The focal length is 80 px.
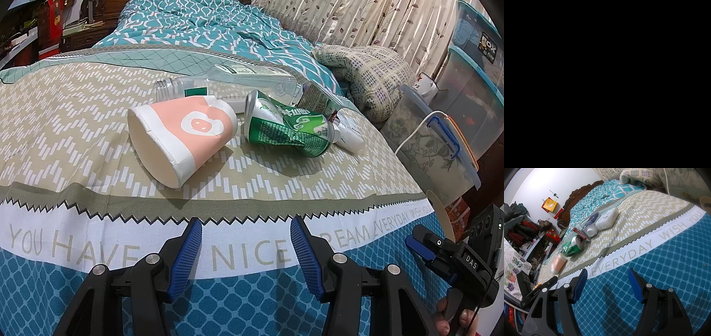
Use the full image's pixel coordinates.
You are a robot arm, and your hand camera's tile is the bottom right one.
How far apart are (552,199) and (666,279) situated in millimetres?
2521

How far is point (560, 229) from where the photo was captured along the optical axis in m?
1.957

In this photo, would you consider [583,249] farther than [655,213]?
Yes

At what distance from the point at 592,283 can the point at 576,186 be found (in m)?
2.387

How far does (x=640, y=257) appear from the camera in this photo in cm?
12.5

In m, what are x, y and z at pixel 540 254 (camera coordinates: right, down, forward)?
(-1.391, 0.078, 1.219)

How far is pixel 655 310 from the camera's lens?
39 mm

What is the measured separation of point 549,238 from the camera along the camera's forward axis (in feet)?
5.241

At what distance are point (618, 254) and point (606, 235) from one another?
0.098 m

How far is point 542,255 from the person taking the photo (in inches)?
46.04

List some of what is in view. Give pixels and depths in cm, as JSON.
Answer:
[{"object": "can", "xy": [576, 245], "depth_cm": 24.0}, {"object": "cup", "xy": [559, 262], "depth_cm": 28.2}, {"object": "white tissue pack", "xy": [607, 220], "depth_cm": 23.5}, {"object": "white cap", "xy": [590, 228], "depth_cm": 25.9}]

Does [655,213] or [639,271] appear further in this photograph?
[655,213]

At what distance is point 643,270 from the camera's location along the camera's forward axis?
109 millimetres

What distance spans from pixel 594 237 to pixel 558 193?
2269mm

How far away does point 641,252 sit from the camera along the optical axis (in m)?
0.130

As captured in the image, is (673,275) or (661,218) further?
(661,218)

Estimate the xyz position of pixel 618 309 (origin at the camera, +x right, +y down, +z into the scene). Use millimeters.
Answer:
(16, 87, 94)

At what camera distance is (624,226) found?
207 mm
